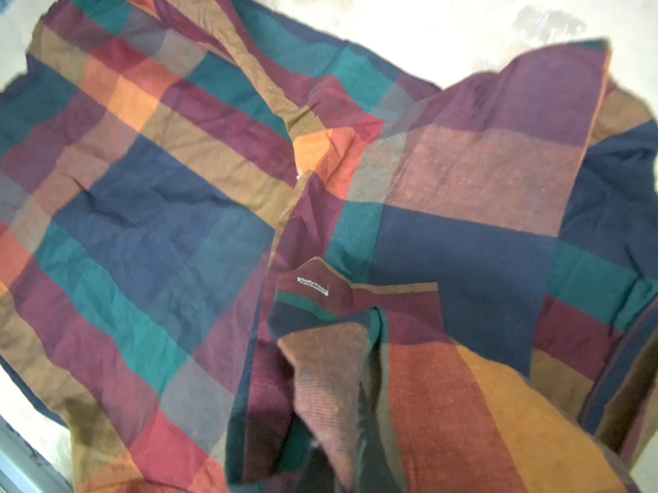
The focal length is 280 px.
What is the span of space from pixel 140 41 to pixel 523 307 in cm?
43.9

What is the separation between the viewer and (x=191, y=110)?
28.3cm

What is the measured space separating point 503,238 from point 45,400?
373mm

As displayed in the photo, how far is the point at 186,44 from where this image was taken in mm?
307

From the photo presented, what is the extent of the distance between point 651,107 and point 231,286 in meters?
0.373

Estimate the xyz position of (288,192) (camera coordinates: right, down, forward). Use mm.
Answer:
(-34, -43, 240)

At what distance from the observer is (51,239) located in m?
0.274

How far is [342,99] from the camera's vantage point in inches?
9.82

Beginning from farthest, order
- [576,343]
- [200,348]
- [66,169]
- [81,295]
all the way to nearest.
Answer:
[66,169], [81,295], [200,348], [576,343]

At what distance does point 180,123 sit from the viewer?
0.284 metres

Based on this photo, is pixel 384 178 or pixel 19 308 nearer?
pixel 384 178

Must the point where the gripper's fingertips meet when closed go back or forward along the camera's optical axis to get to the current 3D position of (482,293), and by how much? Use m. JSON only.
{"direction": "forward", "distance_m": 0.083}

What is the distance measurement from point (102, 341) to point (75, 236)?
97 mm

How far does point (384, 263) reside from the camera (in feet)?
0.656

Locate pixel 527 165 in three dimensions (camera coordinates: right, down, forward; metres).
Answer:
(0.140, -0.053, 0.185)

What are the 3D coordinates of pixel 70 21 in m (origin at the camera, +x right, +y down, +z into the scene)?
(-0.297, -0.243, 0.334)

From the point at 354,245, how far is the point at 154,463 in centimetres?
20.7

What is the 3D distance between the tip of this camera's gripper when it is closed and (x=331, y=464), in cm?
3.3

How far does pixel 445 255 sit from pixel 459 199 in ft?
0.132

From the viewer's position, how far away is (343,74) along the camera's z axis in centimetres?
25.6

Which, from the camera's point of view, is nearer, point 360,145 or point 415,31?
point 360,145

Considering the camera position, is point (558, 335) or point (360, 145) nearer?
point (558, 335)

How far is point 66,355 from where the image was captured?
248 mm

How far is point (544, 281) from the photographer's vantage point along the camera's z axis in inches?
6.75

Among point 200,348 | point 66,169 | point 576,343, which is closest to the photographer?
point 576,343

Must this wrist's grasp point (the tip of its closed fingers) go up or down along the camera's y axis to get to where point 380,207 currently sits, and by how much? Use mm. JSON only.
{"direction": "up", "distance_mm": 78}

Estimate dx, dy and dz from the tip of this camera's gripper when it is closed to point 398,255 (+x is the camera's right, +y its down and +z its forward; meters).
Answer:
(0.046, -0.043, 0.104)
